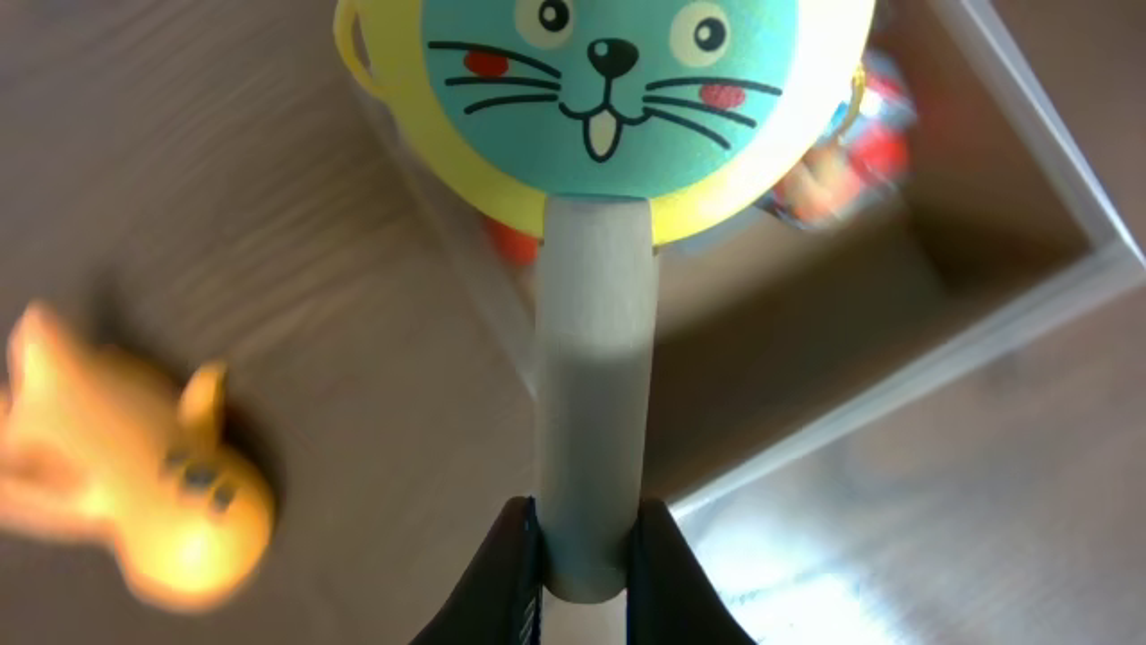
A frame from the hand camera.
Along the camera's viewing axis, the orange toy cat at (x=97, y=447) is 28.1cm out.
